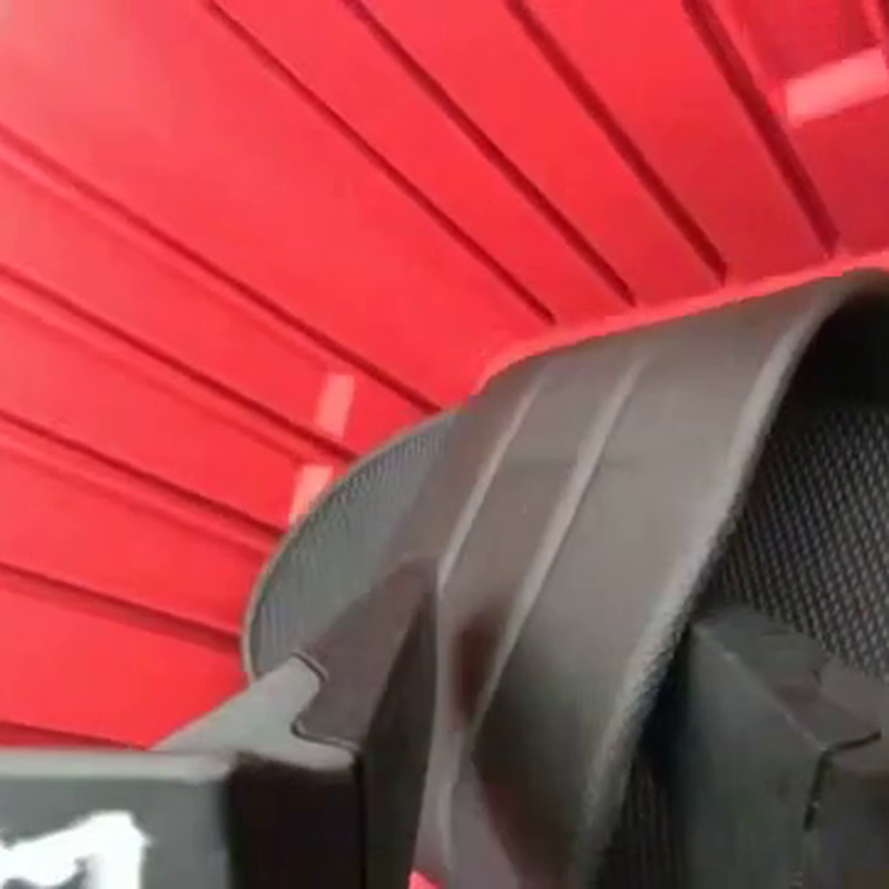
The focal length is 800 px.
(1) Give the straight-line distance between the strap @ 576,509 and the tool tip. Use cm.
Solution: 1.5 cm
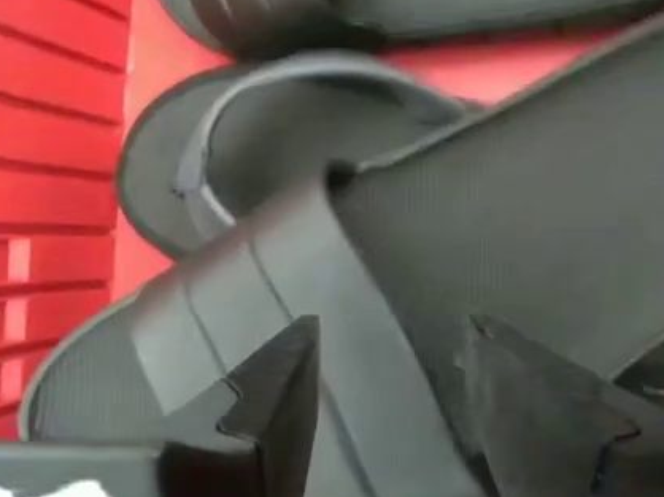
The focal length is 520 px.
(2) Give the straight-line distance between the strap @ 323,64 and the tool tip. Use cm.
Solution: 11.3 cm
